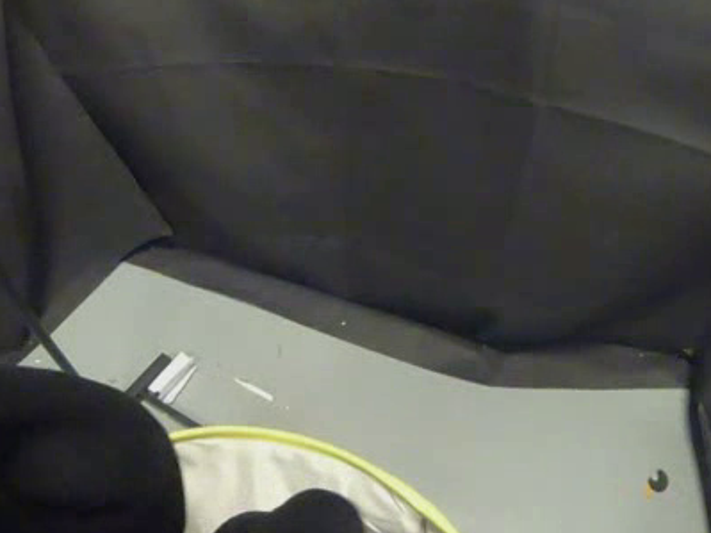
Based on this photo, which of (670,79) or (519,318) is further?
(519,318)

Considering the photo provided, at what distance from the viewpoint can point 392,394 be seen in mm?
895

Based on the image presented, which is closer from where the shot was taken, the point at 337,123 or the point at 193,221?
the point at 337,123

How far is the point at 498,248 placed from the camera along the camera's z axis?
34.60 inches

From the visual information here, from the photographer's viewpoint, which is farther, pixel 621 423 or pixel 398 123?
pixel 621 423

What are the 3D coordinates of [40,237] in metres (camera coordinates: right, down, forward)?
(-0.577, -0.080, 0.945)

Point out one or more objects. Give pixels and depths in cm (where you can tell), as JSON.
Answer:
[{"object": "open hamper", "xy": [384, 519]}, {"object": "floor", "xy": [562, 457], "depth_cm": 84.5}]

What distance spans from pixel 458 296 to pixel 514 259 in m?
0.131

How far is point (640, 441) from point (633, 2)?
0.783 m

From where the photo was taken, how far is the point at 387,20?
0.660 metres

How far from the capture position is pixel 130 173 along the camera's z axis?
3.081 ft

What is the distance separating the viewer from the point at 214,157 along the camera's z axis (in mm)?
857

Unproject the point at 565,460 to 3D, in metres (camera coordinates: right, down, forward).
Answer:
(0.355, 0.342, 0.841)

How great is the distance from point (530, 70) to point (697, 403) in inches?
29.21

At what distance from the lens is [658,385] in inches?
37.84

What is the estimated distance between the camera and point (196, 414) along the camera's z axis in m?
0.806

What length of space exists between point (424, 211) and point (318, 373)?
0.337 metres

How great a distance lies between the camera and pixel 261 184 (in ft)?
2.880
